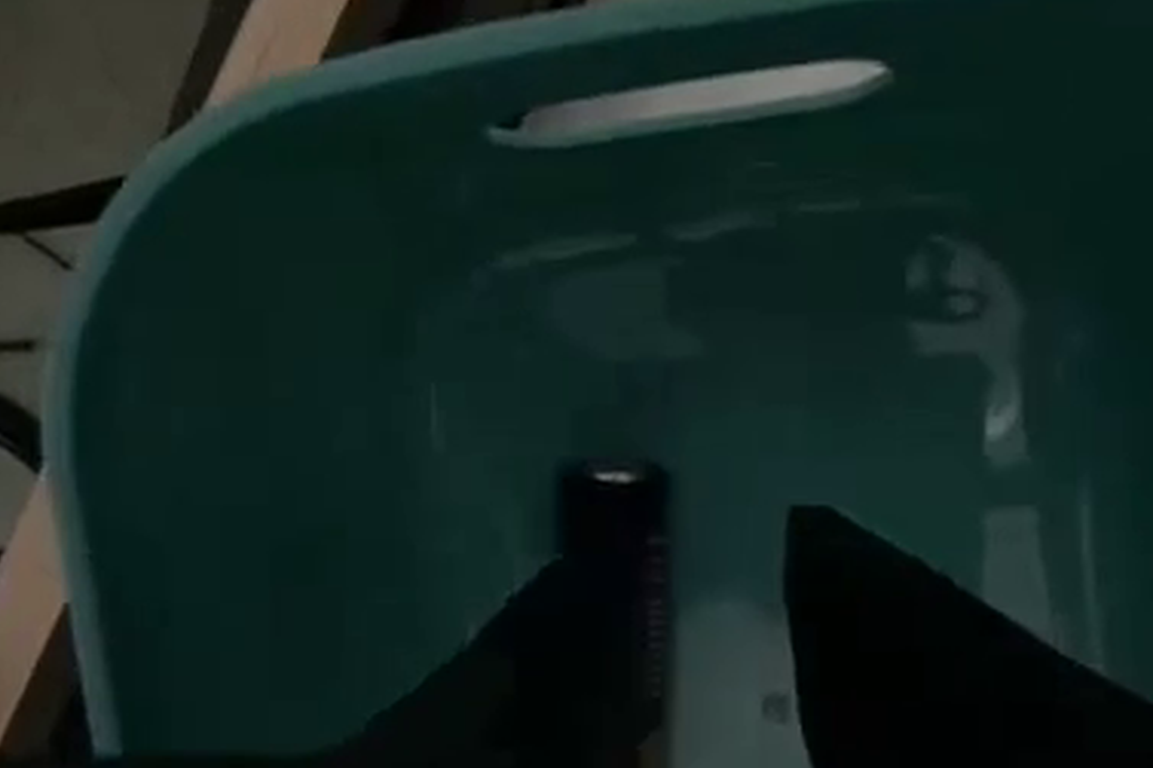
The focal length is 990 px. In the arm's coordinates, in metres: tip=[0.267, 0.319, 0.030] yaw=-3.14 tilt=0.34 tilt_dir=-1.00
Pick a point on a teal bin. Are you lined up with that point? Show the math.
Teal bin: pixel (955, 298)
Spot straight below the gripper: (722, 523)
Offset right in the image ≈ 0.027 m
Offset up in the image ≈ 0.029 m
Image right, in the arm's axes = (cos(yaw), sin(yaw)) = (cos(-3.14), sin(-3.14)) = (-1.000, -0.002)
Image up, in the arm's axes = (-sin(yaw), cos(yaw)) = (0.002, -1.000)
Move = offset right × image right + offset up × image up = 0.027 × (-1.000, -0.002) + 0.029 × (0.002, -1.000) = (-0.027, -0.029) m
Target = tip + move = (0.267, 0.319) + (-0.027, -0.029) = (0.240, 0.290) m
Length of the move = √((-0.027)² + (-0.029)²) = 0.040 m
Lined up (within 0.02 m)? 0.040 ≥ 0.02, so no
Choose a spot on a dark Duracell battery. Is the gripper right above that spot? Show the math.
Dark Duracell battery: pixel (607, 491)
Spot straight below the gripper: (722, 523)
Offset right in the image ≈ -0.014 m
Offset up in the image ≈ 0.005 m
Image right, in the arm's axes = (cos(yaw), sin(yaw)) = (cos(-3.14), sin(-3.14)) = (-1.000, -0.002)
Image up, in the arm's axes = (-sin(yaw), cos(yaw)) = (0.002, -1.000)
Move = offset right × image right + offset up × image up = -0.014 × (-1.000, -0.002) + 0.005 × (0.002, -1.000) = (0.014, -0.005) m
Target = tip + move = (0.267, 0.319) + (0.014, -0.005) = (0.281, 0.314) m
Length of the move = √(0.014² + (-0.005)²) = 0.015 m
Lined up (within 0.02 m)? 0.015 < 0.02, so yes
